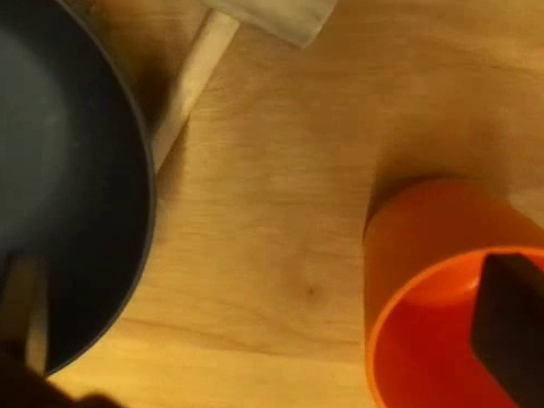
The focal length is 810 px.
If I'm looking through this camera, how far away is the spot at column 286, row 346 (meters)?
0.369
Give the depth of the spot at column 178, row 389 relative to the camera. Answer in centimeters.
37.7
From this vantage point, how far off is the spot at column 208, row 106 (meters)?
0.325
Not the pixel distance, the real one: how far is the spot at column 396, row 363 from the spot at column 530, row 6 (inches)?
5.5
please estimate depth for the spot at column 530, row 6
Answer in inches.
12.5
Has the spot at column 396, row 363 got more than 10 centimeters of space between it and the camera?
yep
